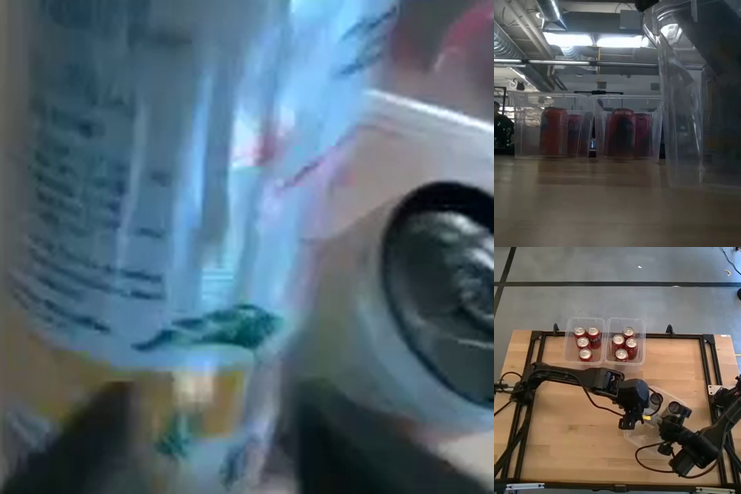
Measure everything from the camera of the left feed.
**For this image, is the camera closer to the point at (267, 75) or not, when compared with the point at (306, 367)? Reply YES or NO.**
YES

**Who's farther from the camera here, the point at (60, 165) or the point at (336, 267)?**
point at (336, 267)

**If you measured straight from the upright silver can at (152, 126) to the point at (272, 70) with a ruler, what would you get? (in cm)**
1.8

**Tell me: the point at (91, 159) or the point at (456, 101), which is nearer the camera?**
point at (91, 159)

**Please estimate how far the point at (306, 367) lies from the point at (336, 267). (in cm)**
2.7

**From this vantage point, how far off is the upright silver can at (152, 126)? (in cm)**
11.2

